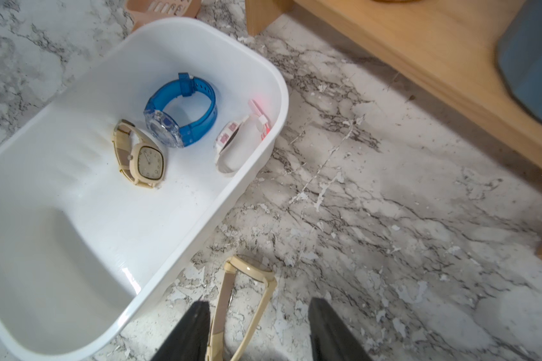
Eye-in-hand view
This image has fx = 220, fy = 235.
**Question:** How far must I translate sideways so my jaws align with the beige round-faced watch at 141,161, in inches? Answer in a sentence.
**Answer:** The lateral offset of the beige round-faced watch at 141,161 from the gripper fingertips is 4.0 inches left.

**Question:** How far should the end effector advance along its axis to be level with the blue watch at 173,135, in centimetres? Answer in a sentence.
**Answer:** The approach-axis offset between the TCP and the blue watch at 173,135 is 13.9 centimetres.

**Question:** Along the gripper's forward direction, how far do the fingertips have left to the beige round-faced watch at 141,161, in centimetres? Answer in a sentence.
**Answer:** Along where the gripper points, the separation between its tips and the beige round-faced watch at 141,161 is 12.2 centimetres.

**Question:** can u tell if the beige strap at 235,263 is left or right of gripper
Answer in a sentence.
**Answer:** Aligning the TCP with the beige strap at 235,263 requires a shift to the left.

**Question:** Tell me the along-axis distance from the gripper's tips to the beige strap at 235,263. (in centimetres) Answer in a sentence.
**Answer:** The approach depth from the fingertips to the beige strap at 235,263 is about 6.3 centimetres.

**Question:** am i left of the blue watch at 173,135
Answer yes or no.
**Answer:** no

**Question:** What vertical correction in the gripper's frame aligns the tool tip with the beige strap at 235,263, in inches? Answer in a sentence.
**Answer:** The up/down move of the end effector in its own frame that lines it up with the beige strap at 235,263 is 1.3 inches down.

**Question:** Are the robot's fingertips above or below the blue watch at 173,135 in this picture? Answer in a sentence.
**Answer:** In the picture, the robot's fingertips are below the blue watch at 173,135.

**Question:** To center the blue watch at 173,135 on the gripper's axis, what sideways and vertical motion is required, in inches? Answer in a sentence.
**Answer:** To line the gripper up with the blue watch at 173,135 in its own frame, it should move 3.0 inches left and 1.6 inches up.

